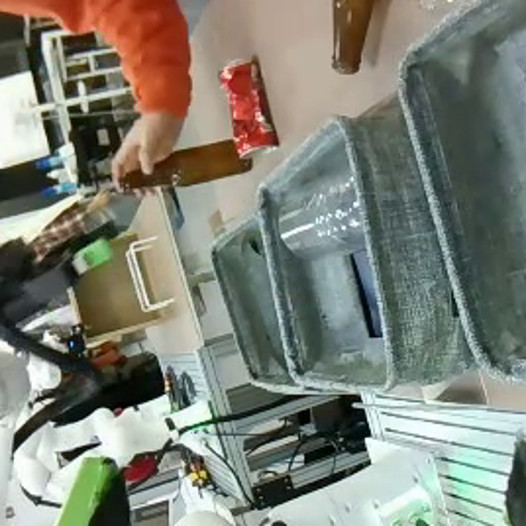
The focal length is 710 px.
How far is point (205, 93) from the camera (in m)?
1.14
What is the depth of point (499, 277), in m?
0.47
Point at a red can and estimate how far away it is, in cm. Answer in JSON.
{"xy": [240, 77], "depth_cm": 89.7}
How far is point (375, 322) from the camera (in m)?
0.77
